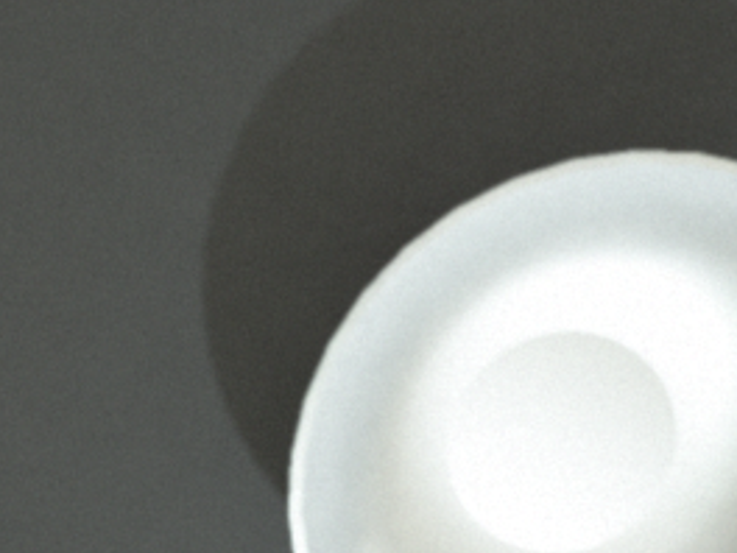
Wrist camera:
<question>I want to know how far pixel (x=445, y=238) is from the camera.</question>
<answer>From the viewpoint of this photo, pixel (x=445, y=238) is 27.7 cm away.</answer>
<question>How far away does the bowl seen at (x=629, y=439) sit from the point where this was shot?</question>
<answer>From where the picture was taken, the bowl seen at (x=629, y=439) is about 33.3 cm away.</answer>
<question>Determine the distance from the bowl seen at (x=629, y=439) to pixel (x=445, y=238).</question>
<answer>Pixel (x=445, y=238) lies at a distance from the bowl seen at (x=629, y=439) of about 11.1 cm.</answer>
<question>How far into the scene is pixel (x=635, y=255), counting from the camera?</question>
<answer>The estimated depth of pixel (x=635, y=255) from the camera is 31.4 cm.</answer>
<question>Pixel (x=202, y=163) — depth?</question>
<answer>Looking through the camera, pixel (x=202, y=163) is about 30.4 cm away.</answer>
